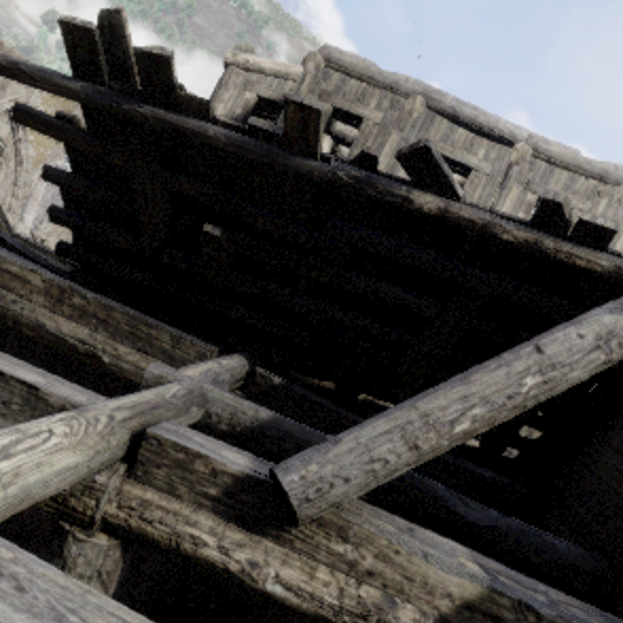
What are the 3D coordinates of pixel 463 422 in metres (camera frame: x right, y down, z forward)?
(1.08, 0.80, 4.67)

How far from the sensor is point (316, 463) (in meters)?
4.40

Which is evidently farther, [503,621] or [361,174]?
[361,174]

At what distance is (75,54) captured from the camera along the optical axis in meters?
7.40

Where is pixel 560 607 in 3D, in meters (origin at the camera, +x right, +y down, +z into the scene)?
(1.76, 2.09, 4.46)

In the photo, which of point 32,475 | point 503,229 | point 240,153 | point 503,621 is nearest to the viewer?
point 32,475

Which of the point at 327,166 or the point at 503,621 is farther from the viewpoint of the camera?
the point at 327,166

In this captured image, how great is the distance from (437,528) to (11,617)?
452cm

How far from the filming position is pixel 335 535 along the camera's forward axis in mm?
4482

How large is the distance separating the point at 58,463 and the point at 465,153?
11.6 m

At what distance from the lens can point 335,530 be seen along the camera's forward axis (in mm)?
4479

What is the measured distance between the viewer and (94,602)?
2.45 m

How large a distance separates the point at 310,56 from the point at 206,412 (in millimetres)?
9841

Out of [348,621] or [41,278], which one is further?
[41,278]

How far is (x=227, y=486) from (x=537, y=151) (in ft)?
36.3

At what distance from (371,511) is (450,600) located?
83 cm

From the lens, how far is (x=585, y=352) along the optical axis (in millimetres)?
5028

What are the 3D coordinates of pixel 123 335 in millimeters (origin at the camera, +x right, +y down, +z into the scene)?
(-2357, 365, 8787)

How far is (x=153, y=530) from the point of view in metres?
4.60

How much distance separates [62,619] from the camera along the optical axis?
7.52ft

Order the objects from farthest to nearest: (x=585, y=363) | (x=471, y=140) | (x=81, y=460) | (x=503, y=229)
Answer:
(x=471, y=140)
(x=503, y=229)
(x=585, y=363)
(x=81, y=460)

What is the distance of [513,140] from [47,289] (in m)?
9.19

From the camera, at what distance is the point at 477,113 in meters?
13.8
